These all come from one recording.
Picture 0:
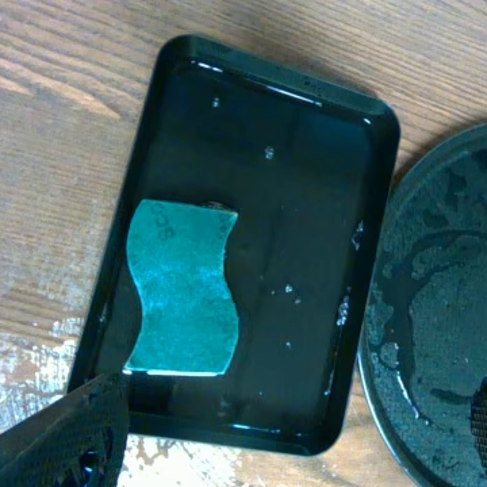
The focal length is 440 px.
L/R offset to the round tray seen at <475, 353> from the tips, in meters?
0.155 right

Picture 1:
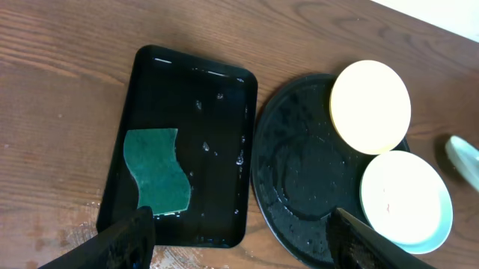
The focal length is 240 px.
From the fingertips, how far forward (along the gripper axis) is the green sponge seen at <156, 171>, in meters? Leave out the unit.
0.216

